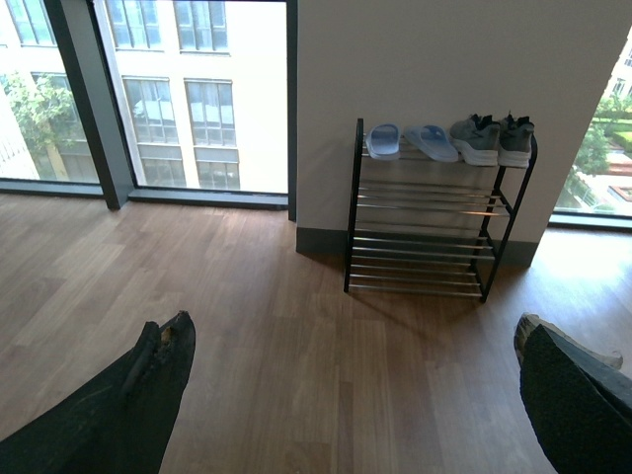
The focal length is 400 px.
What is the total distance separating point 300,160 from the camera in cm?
122.0

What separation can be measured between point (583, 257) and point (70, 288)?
5.891 ft

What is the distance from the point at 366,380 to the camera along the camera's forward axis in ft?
3.252

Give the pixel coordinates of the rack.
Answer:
(425, 238)

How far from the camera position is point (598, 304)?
1.201 m

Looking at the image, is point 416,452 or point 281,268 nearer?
point 416,452

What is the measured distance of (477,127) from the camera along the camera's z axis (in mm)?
1021

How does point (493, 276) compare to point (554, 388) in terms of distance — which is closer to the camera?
point (554, 388)

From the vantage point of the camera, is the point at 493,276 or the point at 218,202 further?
the point at 218,202

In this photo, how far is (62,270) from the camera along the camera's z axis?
1.389 metres

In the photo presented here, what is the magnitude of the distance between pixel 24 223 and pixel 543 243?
211.2 cm

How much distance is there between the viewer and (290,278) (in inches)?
52.12

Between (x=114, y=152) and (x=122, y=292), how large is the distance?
0.693 metres

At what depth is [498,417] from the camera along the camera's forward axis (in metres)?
0.898

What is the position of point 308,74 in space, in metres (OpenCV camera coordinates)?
(-0.020, -0.456, 1.068)

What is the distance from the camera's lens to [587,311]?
3.860 ft

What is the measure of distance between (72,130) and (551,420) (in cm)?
206.1

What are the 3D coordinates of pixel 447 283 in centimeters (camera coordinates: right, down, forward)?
(43.2, 13.6, 128.9)
